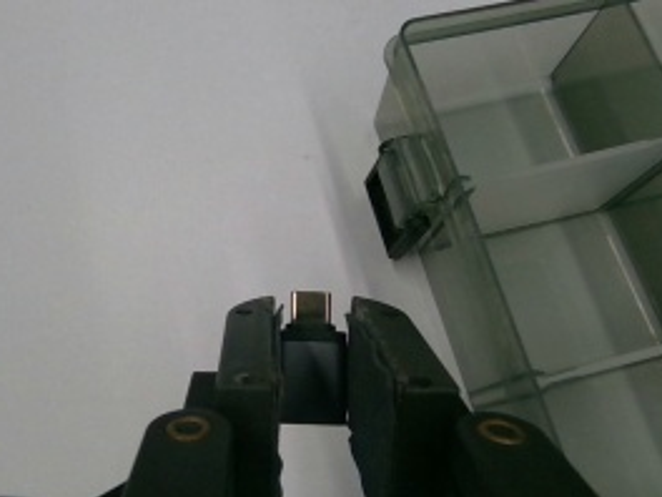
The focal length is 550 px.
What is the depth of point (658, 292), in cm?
16.0
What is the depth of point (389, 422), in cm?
7.2
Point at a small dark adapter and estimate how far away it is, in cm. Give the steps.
Location: (312, 340)
Opposite edges: (313, 292), (313, 422)
Apparent span = 422 - 292 = 130 px
Physical span: about 2.2 cm
Distance from the camera = focal length * physical span / apparent span = 550 * 2.2 / 130 = 9.3 cm
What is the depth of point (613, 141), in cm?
16.4
